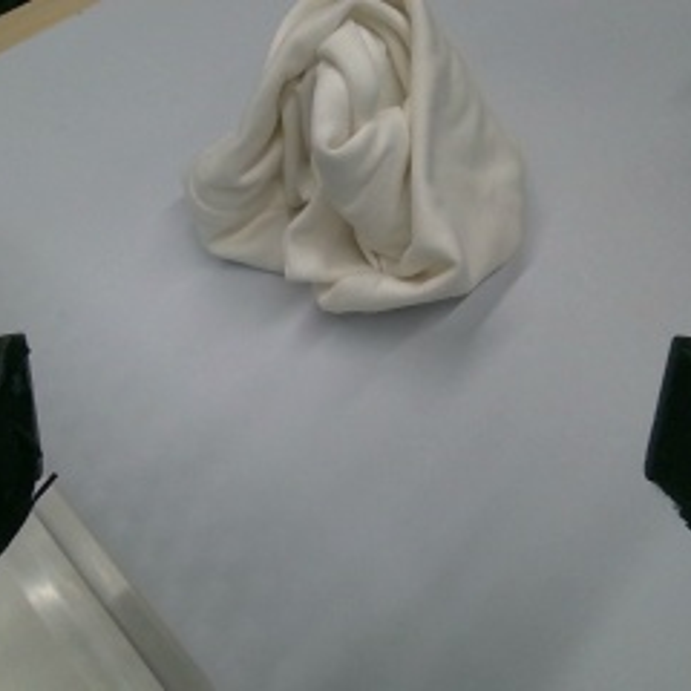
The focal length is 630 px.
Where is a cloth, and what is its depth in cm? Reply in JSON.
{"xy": [364, 159], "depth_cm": 20.3}
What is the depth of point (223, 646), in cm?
17.9
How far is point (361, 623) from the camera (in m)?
0.18
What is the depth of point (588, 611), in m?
0.18
